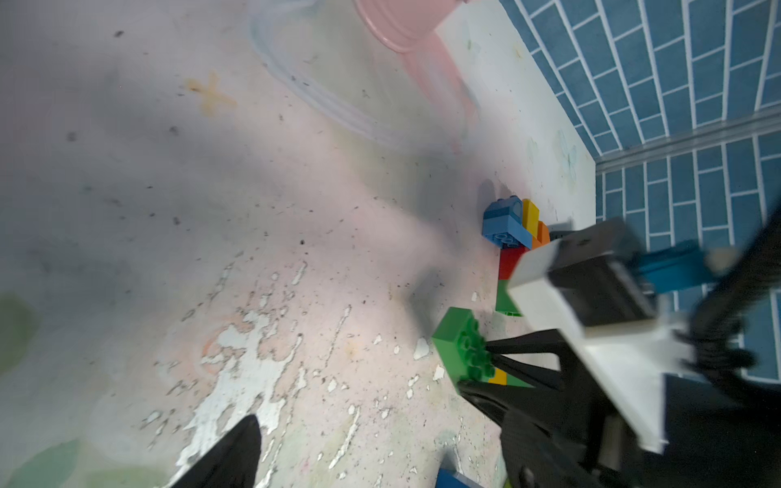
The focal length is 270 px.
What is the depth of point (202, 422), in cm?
14.2
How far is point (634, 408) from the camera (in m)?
0.117
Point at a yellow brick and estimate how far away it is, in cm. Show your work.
Position in the image: (530, 221)
Edge pixels: (530, 232), (531, 200)
Size in the image = sqrt((531 - 530)^2 + (232 - 200)^2) = 32 px
True size: about 3.8 cm
Distance = focal length * true size / size in the image = 270 * 3.8 / 32 = 32.1 cm
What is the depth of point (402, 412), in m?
0.232
